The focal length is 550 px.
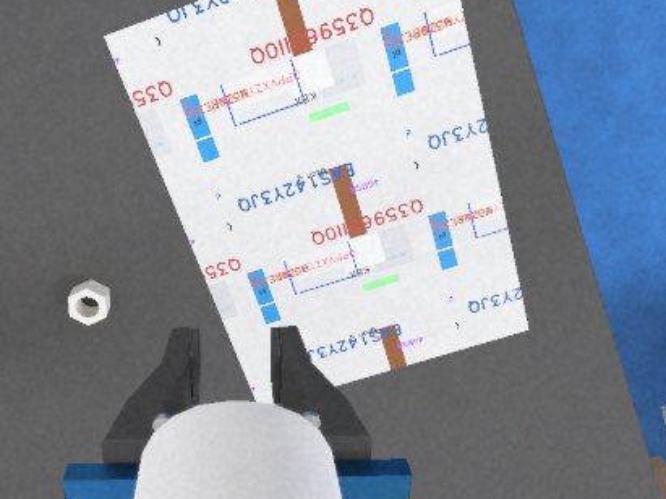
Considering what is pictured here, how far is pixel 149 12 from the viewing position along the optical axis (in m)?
0.303

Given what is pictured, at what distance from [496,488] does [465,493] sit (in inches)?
1.00

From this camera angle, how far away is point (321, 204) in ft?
1.241

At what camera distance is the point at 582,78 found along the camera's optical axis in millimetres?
1287

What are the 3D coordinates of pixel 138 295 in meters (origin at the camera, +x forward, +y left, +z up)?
(0.384, 0.141, -0.033)

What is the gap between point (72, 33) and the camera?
29.9 cm

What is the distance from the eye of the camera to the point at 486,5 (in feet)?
1.117

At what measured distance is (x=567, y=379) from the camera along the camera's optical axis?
18.87 inches

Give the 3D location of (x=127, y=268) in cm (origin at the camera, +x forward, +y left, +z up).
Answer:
(37.3, 14.6, -1.3)

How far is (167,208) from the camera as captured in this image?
359 mm

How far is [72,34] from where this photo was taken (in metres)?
0.300
